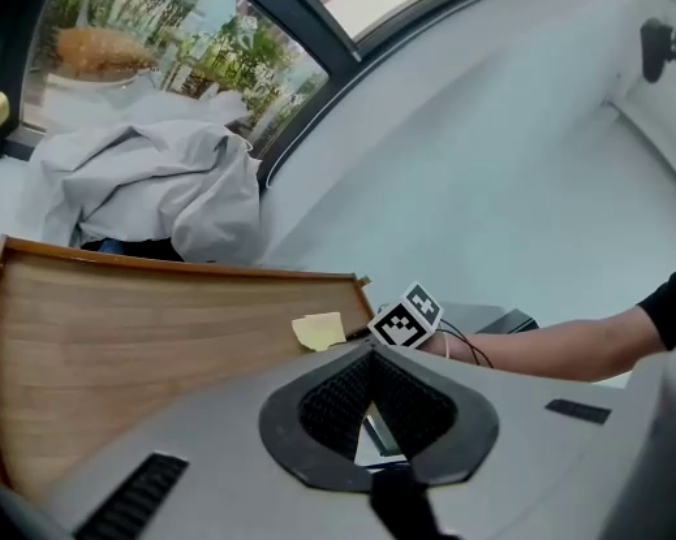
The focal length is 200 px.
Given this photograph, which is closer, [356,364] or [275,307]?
[356,364]

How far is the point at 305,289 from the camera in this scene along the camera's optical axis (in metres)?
0.404

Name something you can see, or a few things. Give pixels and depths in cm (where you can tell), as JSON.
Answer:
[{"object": "cloth", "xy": [319, 329], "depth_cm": 34.6}, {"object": "tabletop", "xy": [115, 338]}]

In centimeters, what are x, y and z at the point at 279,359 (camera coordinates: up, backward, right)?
(-13.6, -28.7, -9.0)

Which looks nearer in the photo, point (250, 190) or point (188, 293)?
point (188, 293)

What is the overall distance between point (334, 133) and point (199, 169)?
352 millimetres

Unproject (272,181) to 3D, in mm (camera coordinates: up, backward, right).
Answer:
(284, -598, -218)

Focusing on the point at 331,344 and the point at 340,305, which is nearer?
the point at 331,344

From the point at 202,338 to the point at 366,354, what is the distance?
0.229m

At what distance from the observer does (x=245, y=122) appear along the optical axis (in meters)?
0.630

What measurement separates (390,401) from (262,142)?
84.4 cm

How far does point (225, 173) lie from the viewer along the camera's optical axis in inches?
14.54

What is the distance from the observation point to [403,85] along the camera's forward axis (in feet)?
1.124

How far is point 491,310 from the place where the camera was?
1.013 m

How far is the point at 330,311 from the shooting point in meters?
0.420

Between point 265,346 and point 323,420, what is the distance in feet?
0.784

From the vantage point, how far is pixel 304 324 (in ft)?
1.129

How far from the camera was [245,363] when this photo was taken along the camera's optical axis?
0.250 meters
